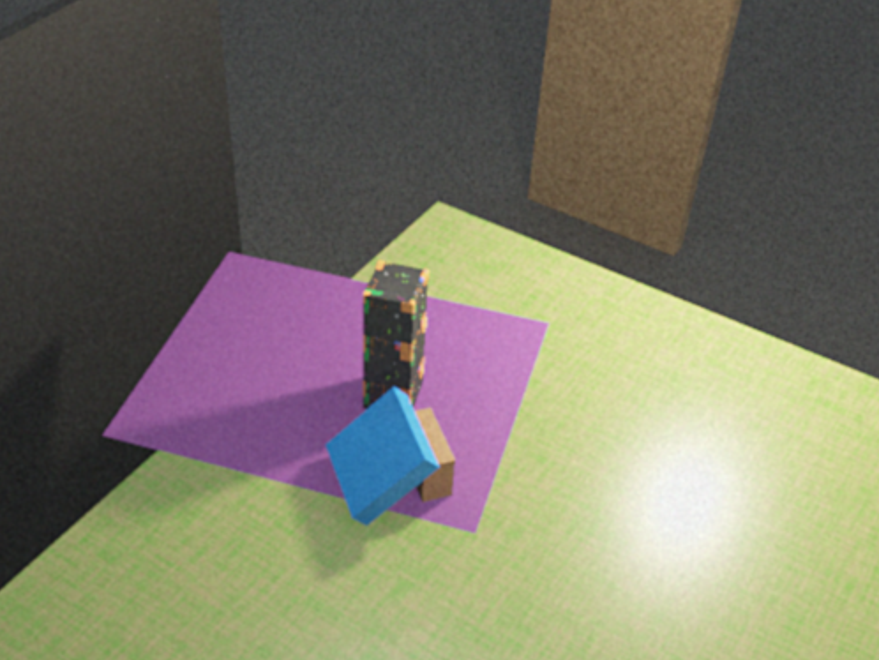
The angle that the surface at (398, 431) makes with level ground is 41°.
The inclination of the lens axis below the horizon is 42°.
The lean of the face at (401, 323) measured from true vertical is 0°.
